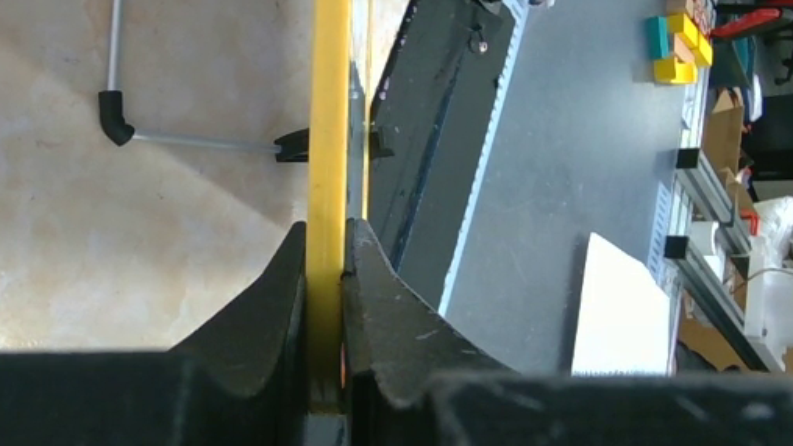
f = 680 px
Tell me how far the end effector's fingertips are from the yellow strip at 328,138. Measure in centimetres. Number only.
4.1
